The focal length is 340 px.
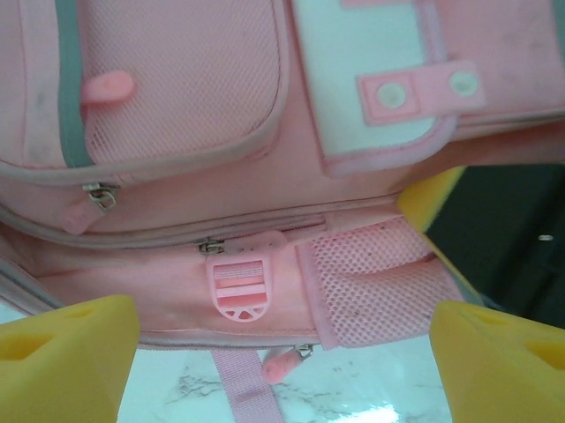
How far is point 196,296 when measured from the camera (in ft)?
0.512

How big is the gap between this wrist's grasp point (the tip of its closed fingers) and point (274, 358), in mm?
129

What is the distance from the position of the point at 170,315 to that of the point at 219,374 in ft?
0.241

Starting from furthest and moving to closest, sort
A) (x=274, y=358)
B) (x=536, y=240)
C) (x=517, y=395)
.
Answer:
(x=274, y=358) → (x=536, y=240) → (x=517, y=395)

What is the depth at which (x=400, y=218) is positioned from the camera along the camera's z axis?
166mm

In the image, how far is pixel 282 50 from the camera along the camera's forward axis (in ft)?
0.465

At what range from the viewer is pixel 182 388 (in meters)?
0.204

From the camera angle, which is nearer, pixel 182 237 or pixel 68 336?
pixel 68 336

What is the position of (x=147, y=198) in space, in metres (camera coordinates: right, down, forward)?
(-0.059, -0.005, 0.153)

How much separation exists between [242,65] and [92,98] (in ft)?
0.198

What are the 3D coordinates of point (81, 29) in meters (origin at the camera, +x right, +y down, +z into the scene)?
(-0.081, -0.074, 0.139)

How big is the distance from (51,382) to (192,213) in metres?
0.099

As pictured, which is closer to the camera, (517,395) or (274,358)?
(517,395)

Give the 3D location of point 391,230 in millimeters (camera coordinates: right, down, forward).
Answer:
(54, 9, 166)

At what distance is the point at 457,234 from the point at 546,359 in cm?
7.2

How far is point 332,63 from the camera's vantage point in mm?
146

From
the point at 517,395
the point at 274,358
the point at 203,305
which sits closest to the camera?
the point at 517,395

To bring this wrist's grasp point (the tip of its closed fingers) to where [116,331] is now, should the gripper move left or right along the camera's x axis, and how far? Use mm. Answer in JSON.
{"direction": "left", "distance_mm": 42}

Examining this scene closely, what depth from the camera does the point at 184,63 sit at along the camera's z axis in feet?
0.458

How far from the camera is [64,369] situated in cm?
6.5

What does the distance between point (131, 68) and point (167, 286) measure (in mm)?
95

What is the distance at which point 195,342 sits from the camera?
0.163 metres

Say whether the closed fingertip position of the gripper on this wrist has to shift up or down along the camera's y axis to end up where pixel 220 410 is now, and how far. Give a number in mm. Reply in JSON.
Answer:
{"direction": "down", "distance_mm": 91}

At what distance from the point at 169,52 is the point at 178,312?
0.113 metres

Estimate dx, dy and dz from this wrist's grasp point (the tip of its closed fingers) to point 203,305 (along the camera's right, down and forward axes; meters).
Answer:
(-0.036, 0.014, 0.062)

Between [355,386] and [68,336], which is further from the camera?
[355,386]

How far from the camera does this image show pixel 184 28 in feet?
0.469
